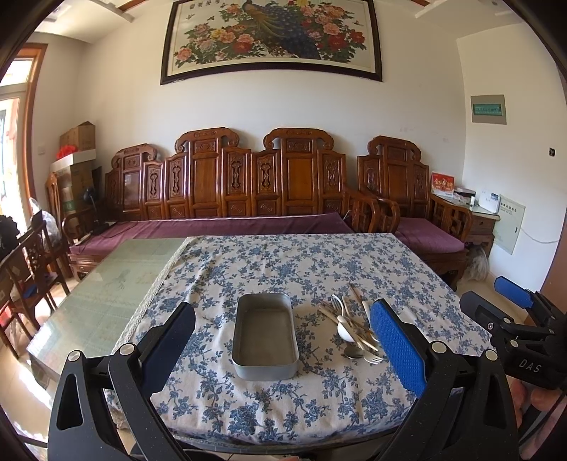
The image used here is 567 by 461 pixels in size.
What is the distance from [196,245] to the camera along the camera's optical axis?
0.863 meters

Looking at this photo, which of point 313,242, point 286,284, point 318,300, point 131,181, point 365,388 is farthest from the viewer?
point 131,181

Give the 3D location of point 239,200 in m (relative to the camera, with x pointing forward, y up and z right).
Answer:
(1.553, 0.298, -0.322)

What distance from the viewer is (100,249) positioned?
1.036 m

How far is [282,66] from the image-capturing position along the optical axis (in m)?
1.253

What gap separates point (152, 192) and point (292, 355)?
167.6 cm

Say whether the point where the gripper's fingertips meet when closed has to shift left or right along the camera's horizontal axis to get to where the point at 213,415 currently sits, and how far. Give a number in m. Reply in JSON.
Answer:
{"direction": "left", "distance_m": 0.118}

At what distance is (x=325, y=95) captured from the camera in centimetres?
137.0

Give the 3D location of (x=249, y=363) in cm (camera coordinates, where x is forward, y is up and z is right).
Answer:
(38.5, -24.4, -6.8)

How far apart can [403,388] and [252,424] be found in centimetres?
28.7

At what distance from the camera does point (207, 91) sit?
1.318 meters

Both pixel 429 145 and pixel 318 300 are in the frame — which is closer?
pixel 318 300

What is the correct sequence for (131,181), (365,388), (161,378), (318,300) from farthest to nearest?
(131,181)
(318,300)
(365,388)
(161,378)

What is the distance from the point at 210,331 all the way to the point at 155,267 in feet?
1.329

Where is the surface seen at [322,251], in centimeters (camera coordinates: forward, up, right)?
(83.2, -3.8, 15.2)

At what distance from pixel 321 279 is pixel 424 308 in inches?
13.02

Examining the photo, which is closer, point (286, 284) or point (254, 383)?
point (254, 383)

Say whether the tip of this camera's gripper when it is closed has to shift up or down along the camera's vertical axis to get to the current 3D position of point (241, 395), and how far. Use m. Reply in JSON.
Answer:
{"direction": "down", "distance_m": 0.241}

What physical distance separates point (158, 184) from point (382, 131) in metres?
1.859

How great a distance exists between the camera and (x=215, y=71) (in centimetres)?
124.1

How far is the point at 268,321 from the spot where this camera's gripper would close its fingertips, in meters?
0.400

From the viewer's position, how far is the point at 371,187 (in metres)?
1.561

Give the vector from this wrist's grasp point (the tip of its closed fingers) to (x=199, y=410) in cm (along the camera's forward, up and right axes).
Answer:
(14.4, -26.1, -14.6)

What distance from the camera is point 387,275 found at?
2.192ft

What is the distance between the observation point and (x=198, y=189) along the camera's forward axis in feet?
5.014

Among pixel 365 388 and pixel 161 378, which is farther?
pixel 365 388

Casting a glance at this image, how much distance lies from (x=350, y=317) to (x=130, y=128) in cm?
208.9
